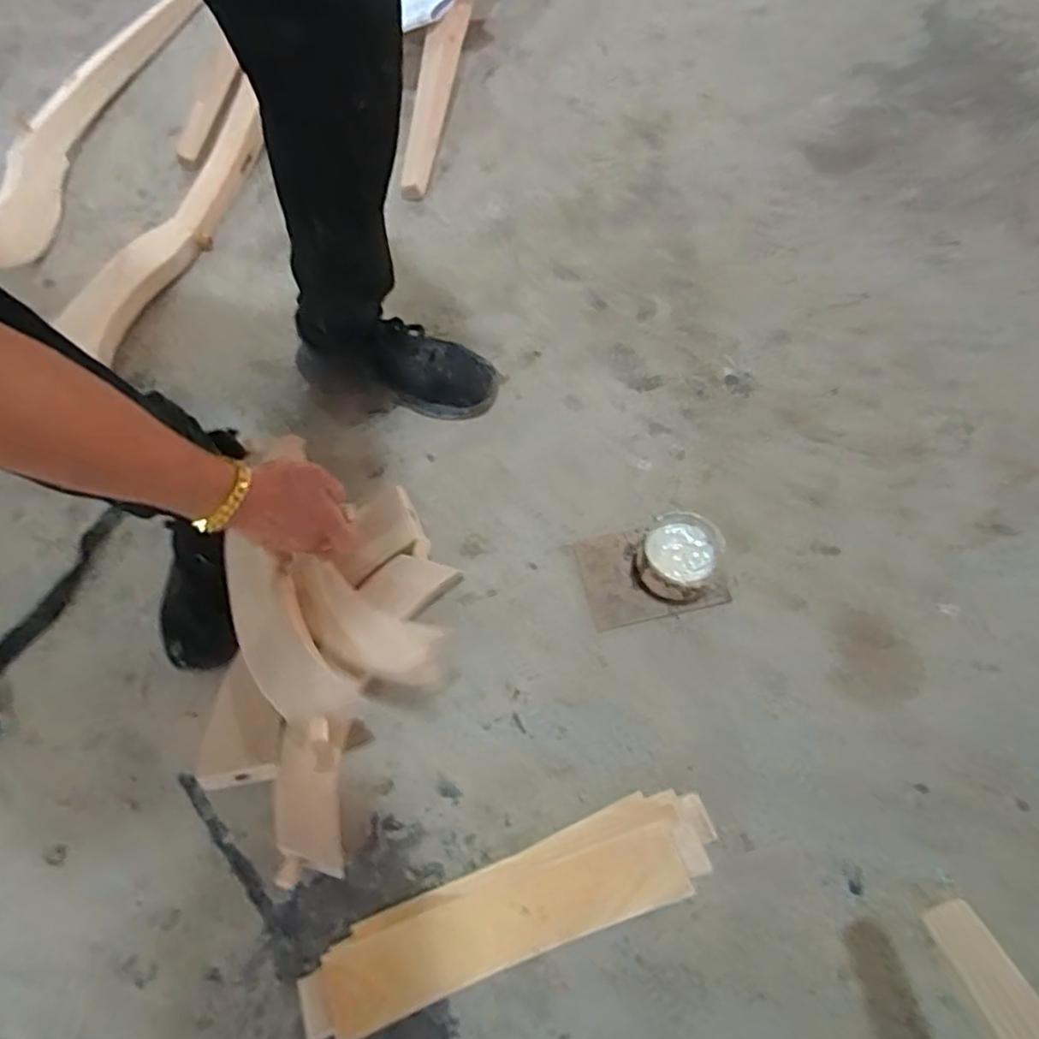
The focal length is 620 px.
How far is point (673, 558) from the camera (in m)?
0.619
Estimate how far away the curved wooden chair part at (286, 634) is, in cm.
57.0
